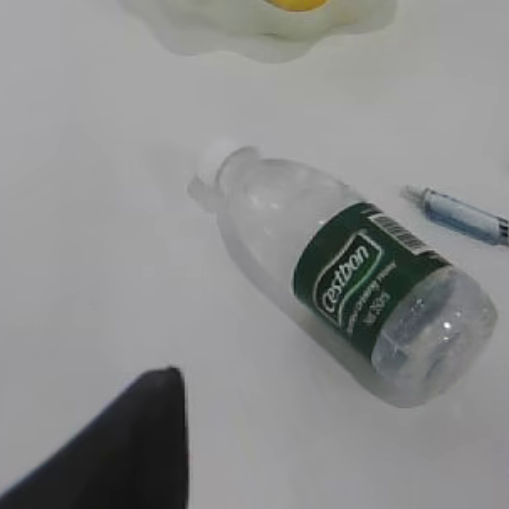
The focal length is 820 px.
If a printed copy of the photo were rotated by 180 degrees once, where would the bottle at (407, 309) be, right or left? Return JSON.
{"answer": "left"}
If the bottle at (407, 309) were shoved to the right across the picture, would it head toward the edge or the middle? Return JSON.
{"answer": "the edge"}
